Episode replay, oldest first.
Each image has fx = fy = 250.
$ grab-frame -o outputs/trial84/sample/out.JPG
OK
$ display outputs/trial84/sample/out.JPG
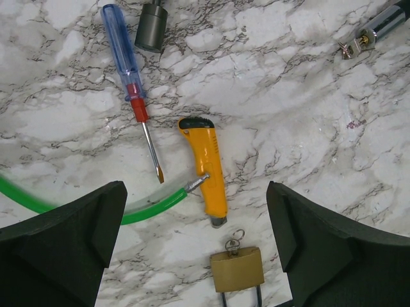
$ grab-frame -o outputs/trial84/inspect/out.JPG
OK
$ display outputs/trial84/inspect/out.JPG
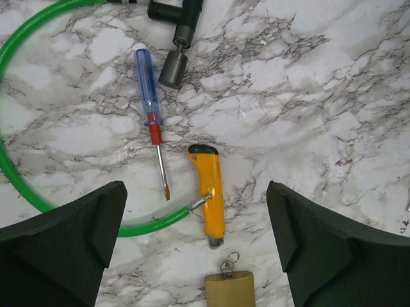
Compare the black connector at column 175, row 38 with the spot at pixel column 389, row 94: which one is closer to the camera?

the black connector at column 175, row 38

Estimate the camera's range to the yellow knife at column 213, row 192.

322 millimetres

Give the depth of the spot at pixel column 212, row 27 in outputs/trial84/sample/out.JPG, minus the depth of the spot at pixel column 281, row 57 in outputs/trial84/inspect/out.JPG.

-63 millimetres

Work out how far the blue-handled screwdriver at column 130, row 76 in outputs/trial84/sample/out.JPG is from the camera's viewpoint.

263 millimetres

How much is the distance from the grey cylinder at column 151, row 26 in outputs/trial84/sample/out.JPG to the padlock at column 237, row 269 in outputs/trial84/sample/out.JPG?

298 millimetres

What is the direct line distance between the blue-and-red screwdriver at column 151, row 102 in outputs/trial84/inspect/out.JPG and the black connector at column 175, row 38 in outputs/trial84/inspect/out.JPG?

82 millimetres

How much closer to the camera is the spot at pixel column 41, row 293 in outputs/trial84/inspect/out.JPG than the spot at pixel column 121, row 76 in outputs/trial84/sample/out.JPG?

187 millimetres

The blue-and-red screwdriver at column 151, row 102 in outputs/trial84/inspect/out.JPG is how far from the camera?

312 millimetres

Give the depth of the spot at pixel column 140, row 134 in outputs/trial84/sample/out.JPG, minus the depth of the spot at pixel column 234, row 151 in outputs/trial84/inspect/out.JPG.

-48 millimetres

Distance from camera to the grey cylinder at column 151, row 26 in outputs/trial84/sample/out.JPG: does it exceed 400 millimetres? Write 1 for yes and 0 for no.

0

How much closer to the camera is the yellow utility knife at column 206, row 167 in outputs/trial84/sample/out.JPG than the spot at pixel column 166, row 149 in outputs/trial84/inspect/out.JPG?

49 millimetres

